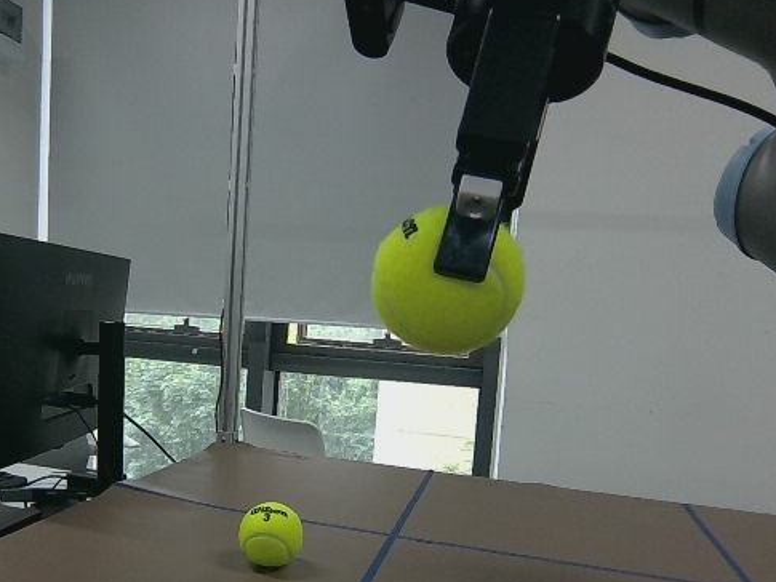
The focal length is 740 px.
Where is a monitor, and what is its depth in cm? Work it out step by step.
Position in the image: (45, 360)
Edge pixels: (40, 452), (60, 245)
Span in pixels = √((60 − 40)² + (452 − 245)²) = 208 px
Actual span ≈ 31.2 cm
Depth = focal length × actual span ÷ span in pixels = 740 × 31.2 ÷ 208 = 111.0 cm
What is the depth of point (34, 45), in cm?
268.3
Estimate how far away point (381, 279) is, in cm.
32.8
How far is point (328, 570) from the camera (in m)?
0.794
